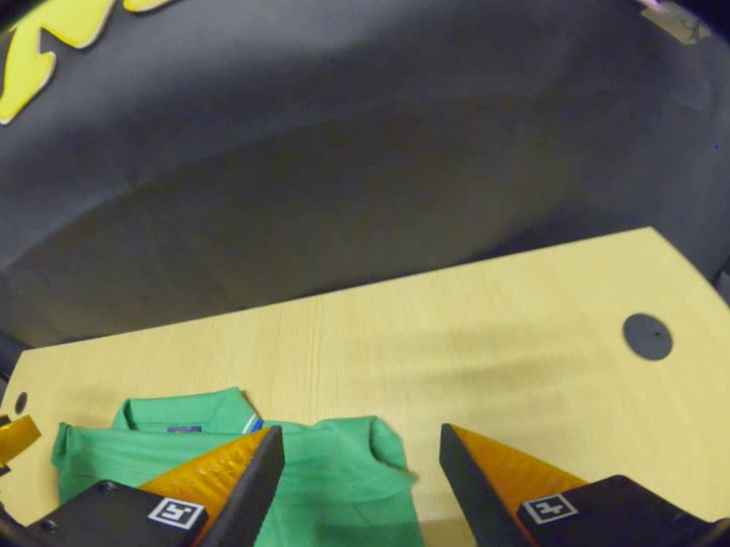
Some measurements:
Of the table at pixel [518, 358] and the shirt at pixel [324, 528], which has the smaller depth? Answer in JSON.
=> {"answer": "shirt"}
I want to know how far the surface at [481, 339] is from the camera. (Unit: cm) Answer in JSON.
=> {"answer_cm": 25.6}
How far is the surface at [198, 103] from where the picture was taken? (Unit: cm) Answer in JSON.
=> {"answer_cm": 18.4}
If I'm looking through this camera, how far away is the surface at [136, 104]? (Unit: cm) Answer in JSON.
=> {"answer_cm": 17.0}
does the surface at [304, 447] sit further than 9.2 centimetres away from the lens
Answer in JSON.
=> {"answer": true}
